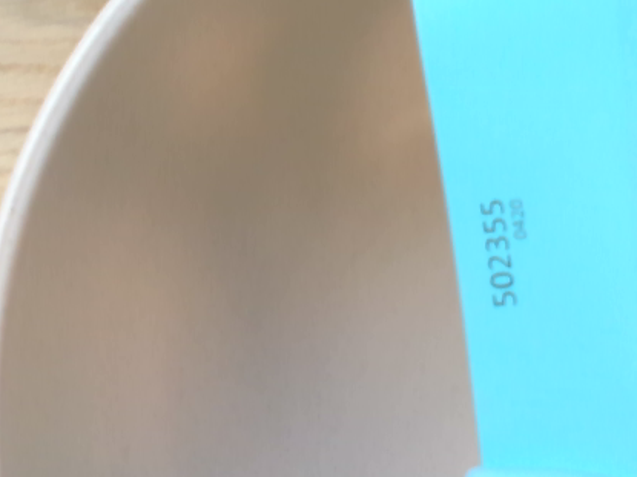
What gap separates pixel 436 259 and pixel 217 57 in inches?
3.20

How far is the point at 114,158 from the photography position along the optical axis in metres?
0.143

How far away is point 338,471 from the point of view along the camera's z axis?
0.198m

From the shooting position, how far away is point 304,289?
7.65 inches

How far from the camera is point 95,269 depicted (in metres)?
0.146

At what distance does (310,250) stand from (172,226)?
4.0cm

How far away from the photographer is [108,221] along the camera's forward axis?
14.6 centimetres

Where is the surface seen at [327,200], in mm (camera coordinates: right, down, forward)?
(2, -8, 194)

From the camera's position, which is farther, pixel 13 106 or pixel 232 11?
pixel 13 106

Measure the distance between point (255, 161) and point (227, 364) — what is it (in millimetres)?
39

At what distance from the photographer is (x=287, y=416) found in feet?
0.628

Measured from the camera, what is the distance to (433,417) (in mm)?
210

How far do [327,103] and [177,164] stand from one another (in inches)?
1.47

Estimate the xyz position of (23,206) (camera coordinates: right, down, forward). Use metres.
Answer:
(-0.040, -0.004, 0.128)

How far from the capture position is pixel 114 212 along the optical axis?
5.80 inches

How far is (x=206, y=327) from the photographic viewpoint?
0.569 feet

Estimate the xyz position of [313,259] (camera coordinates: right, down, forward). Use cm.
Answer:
(-0.1, 0.5, 19.5)

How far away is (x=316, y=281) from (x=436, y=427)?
0.045 metres

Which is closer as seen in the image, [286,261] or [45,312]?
[45,312]

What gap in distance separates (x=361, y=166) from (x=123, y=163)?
64 millimetres
